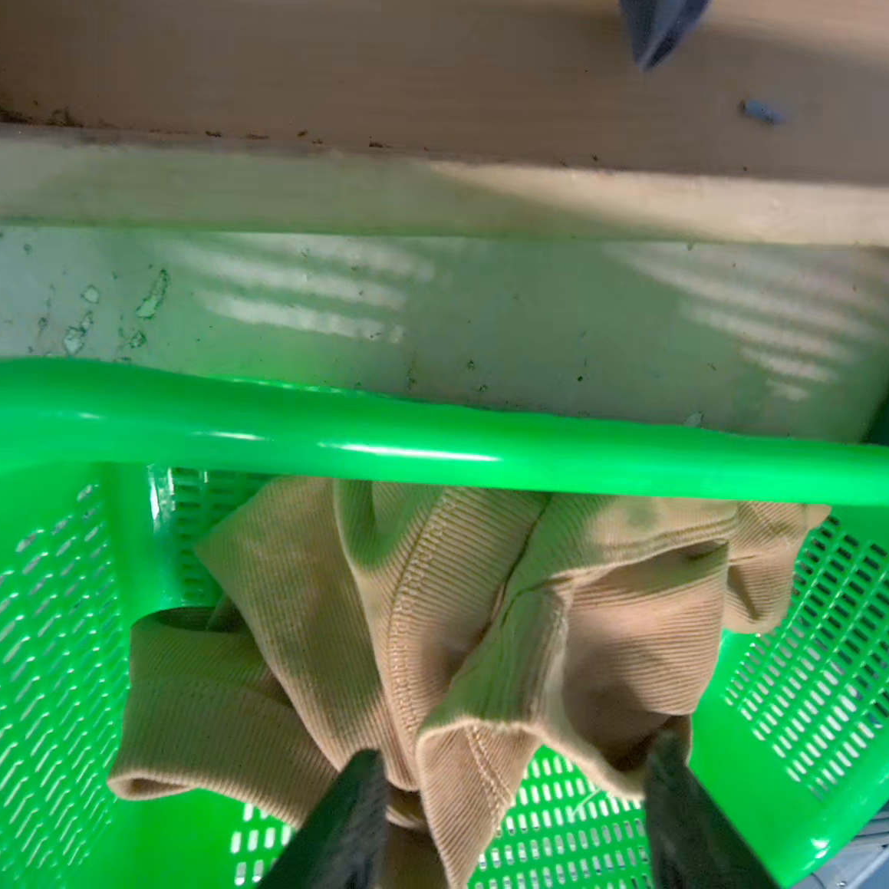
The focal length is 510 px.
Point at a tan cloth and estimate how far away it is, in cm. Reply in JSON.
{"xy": [464, 628], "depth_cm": 13.8}
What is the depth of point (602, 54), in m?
0.15
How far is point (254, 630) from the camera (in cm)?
16.5
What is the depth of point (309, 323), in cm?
17.2
